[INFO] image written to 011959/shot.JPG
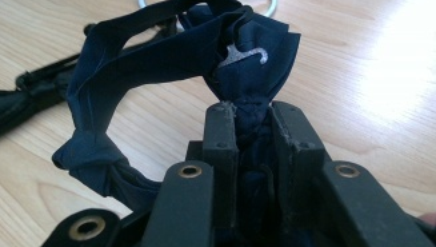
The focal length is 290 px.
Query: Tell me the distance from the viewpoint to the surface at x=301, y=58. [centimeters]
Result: 23.1 centimetres.
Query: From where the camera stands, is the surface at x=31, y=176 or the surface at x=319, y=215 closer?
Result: The surface at x=319, y=215.
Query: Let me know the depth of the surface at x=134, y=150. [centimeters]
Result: 17.5 centimetres.
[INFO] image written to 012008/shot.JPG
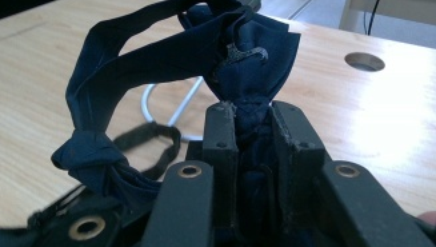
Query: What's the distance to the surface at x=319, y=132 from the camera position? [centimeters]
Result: 26.9 centimetres.
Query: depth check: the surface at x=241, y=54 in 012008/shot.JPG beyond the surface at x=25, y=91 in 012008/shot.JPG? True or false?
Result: False.
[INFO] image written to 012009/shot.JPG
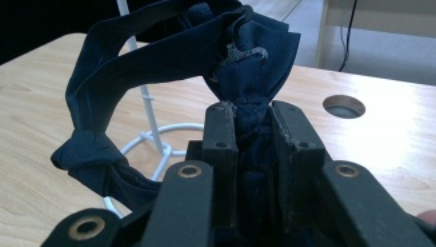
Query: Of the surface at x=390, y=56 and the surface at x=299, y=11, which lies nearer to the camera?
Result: The surface at x=390, y=56.
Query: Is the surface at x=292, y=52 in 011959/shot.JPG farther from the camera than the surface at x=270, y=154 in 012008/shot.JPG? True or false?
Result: True.
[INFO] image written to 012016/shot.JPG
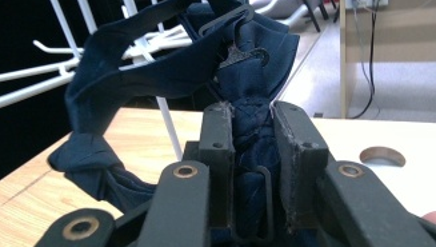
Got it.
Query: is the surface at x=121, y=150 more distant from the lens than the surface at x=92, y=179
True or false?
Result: True.
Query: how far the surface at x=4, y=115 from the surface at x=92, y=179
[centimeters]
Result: 115.9 centimetres.
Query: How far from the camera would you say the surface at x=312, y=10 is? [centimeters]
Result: 310.7 centimetres.
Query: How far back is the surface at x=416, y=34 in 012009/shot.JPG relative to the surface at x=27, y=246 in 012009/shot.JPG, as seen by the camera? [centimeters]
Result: 97.8 centimetres.
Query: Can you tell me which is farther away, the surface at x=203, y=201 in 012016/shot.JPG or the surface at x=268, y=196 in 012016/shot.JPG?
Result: The surface at x=268, y=196 in 012016/shot.JPG.
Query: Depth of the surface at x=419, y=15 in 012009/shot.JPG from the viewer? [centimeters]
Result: 117.2 centimetres.
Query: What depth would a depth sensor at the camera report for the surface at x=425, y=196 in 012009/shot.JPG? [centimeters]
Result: 24.3 centimetres.
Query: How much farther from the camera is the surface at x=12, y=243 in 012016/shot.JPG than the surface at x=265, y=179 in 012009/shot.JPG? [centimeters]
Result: 26.2 centimetres.
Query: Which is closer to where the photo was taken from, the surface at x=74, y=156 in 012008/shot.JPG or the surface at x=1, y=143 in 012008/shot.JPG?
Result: The surface at x=74, y=156 in 012008/shot.JPG.
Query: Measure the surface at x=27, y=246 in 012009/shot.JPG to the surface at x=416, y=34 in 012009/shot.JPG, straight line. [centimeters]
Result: 149.8 centimetres.
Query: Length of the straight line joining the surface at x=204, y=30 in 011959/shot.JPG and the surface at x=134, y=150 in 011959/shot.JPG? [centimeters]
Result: 9.2 centimetres.
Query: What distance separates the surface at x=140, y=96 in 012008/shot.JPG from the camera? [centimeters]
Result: 31.5 centimetres.
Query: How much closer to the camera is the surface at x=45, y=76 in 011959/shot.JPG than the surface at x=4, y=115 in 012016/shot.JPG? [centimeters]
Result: 85.6 centimetres.
